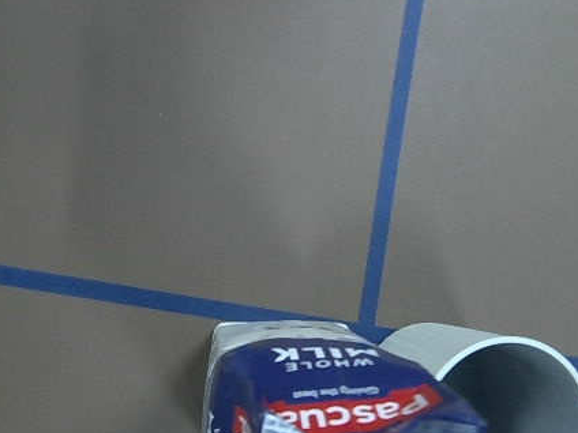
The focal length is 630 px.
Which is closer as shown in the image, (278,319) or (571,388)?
(571,388)

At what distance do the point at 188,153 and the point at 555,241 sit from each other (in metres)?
0.241

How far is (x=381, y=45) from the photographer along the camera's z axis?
1.317 feet

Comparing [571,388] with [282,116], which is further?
[282,116]

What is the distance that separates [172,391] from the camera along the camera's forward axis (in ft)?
1.171

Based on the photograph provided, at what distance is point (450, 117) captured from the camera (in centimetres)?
40.6

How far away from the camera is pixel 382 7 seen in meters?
0.404

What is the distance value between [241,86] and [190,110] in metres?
0.034

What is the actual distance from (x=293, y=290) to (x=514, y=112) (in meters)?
0.185

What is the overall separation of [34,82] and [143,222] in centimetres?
9.8

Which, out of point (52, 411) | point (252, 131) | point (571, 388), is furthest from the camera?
point (252, 131)

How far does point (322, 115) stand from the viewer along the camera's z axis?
390mm

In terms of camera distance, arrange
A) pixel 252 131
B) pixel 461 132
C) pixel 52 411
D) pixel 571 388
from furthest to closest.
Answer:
pixel 461 132, pixel 252 131, pixel 52 411, pixel 571 388

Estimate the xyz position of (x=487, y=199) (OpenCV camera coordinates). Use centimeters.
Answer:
(12.6, -1.1, 40.6)

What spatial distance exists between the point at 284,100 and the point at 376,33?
0.074 m

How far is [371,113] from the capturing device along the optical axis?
1.300 ft

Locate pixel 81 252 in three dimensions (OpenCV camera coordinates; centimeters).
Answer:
(-11.6, 2.0, 35.5)

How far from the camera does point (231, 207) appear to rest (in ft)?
1.226

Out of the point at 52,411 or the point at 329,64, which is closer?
the point at 52,411

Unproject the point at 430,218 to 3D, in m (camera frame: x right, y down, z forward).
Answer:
(0.088, 0.001, 0.397)

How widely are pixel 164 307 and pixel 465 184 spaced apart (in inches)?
7.93

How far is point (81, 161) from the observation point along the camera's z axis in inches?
14.17

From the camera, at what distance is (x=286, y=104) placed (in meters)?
0.386
